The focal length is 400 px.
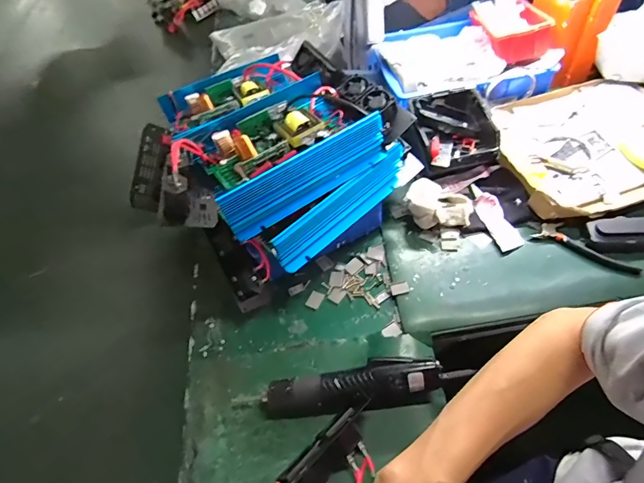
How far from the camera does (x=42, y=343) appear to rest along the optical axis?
0.951 m

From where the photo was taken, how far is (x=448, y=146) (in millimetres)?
616

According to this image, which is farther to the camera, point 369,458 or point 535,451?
point 535,451

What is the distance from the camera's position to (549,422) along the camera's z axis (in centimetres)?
52.8

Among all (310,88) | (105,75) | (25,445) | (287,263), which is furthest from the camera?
(105,75)

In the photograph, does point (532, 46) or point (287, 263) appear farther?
point (532, 46)

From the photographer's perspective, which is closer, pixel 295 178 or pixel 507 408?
pixel 507 408

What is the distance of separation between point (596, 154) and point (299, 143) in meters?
0.473

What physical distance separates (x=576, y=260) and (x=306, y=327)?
1.248 feet

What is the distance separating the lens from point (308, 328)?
541 mm

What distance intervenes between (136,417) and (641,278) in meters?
1.043

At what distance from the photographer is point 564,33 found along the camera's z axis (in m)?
0.647

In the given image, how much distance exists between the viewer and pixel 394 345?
0.501m

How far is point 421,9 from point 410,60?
75.6 cm

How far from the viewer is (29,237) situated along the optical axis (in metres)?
1.489

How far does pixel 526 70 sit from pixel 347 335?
1.764ft

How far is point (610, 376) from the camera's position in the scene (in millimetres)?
296

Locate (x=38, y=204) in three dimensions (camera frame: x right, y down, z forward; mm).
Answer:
(-980, -130, 1510)

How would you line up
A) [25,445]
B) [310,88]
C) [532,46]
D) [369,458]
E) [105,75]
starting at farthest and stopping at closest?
[105,75], [25,445], [532,46], [310,88], [369,458]

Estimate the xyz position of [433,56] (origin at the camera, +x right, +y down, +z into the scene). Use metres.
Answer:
(0.199, -0.327, 0.695)

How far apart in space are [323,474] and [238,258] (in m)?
0.271

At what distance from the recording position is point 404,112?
517 millimetres

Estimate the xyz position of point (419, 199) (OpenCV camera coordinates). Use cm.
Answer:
(14.2, -6.1, 56.8)
